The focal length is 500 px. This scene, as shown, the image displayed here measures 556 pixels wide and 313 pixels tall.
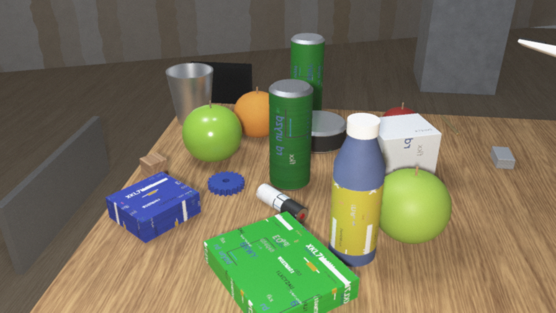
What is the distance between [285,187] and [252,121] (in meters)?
0.142

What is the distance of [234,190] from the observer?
62.8 cm

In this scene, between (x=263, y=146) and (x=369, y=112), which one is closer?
(x=263, y=146)

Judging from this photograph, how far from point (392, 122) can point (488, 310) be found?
263mm

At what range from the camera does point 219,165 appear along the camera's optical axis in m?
0.693

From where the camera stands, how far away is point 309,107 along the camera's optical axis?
0.588 m

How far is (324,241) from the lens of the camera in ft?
1.793

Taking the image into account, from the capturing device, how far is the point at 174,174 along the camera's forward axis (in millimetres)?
673

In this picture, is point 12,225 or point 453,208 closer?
point 453,208

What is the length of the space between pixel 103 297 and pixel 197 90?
0.379m

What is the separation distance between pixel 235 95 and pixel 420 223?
2359 mm

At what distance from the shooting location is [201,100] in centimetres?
78.0

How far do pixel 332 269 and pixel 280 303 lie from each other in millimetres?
66

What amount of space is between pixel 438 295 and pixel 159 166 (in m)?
0.376

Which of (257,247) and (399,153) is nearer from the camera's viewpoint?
(257,247)

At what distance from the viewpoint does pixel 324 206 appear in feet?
1.988

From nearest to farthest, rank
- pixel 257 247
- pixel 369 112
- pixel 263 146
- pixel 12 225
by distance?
pixel 257 247 → pixel 263 146 → pixel 369 112 → pixel 12 225

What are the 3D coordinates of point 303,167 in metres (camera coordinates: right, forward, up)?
(0.031, 0.620, -0.014)

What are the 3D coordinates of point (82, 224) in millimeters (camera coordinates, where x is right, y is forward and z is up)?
(-815, 2071, -283)

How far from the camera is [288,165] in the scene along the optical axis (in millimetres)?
613

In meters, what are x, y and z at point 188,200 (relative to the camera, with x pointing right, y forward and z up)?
(-0.102, 0.572, -0.050)

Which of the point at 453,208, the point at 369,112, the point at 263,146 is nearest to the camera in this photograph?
the point at 453,208

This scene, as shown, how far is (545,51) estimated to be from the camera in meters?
0.538
